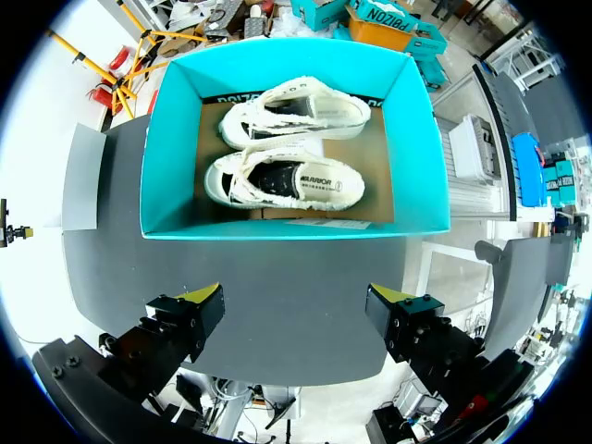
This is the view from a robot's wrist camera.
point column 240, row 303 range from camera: 35 centimeters
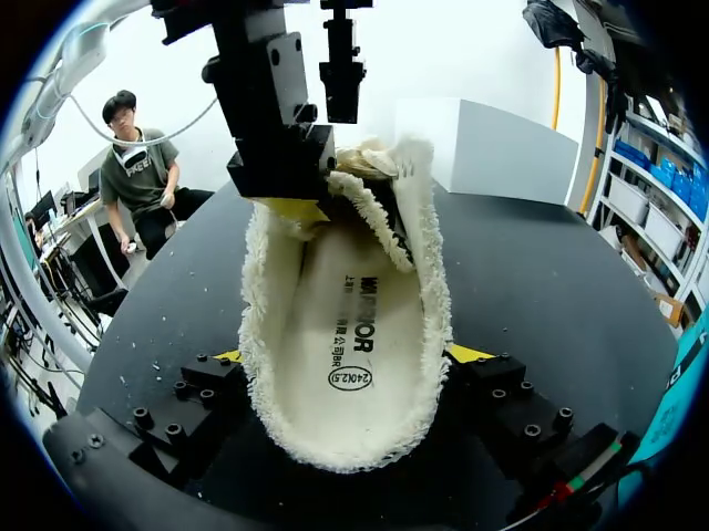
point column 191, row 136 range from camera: 113 centimeters
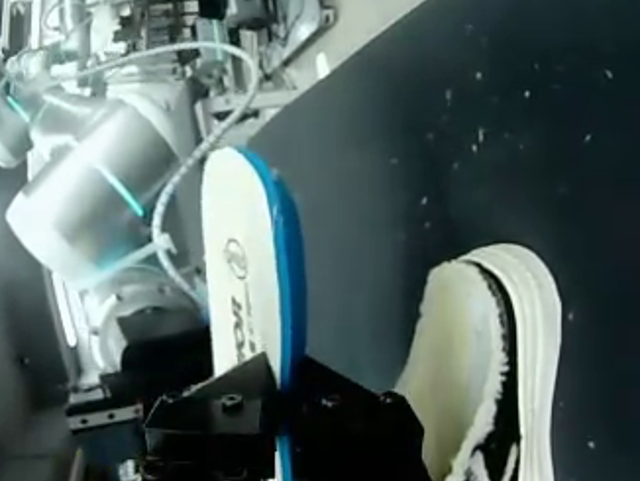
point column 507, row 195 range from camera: 23 centimeters
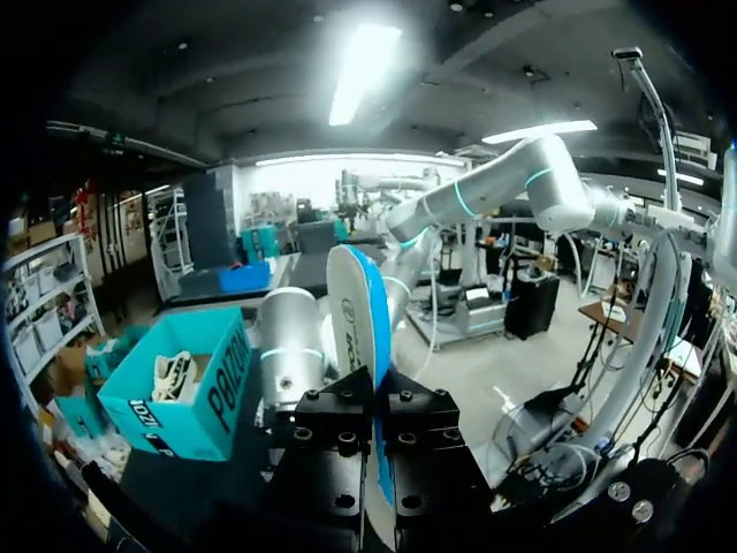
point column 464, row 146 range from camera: 413 centimeters
